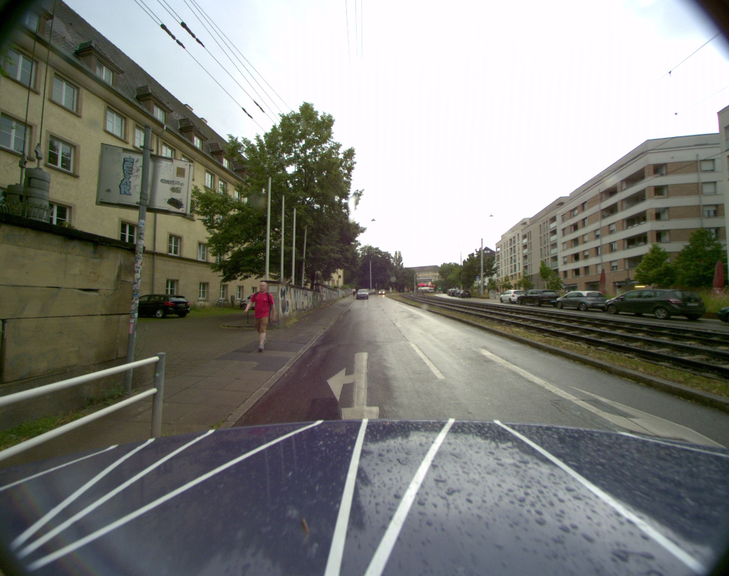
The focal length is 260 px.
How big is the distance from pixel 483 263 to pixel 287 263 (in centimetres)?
3978

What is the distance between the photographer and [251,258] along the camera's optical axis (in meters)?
16.3

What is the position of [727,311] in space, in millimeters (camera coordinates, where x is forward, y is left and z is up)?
(10999, -15548, -876)

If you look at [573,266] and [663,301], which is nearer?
[663,301]

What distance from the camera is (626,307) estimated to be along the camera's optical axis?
15221 millimetres

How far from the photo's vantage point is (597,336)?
8374 mm

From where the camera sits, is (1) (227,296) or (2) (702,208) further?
(2) (702,208)

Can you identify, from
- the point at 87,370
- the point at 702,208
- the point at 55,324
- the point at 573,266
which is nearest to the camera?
the point at 55,324

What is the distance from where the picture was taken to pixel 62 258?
2942 mm

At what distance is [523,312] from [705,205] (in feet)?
122

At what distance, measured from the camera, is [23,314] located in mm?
2610

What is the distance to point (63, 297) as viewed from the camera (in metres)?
2.95

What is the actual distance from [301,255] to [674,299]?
2084cm

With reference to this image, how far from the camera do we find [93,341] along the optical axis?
10.7 feet

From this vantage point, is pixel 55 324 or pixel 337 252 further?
pixel 337 252

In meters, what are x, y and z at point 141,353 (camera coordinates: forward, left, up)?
(4.18, 3.67, -1.02)

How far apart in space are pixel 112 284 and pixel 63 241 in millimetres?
679

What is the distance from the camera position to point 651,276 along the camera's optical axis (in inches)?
969

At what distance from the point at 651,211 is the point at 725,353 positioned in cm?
4019

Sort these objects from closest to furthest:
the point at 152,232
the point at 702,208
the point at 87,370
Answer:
the point at 87,370 → the point at 152,232 → the point at 702,208

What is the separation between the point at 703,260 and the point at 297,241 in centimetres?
4433

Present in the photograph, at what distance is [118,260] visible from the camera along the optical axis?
11.7 ft

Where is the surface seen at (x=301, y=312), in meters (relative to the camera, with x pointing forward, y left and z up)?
(13.92, 3.52, -1.20)
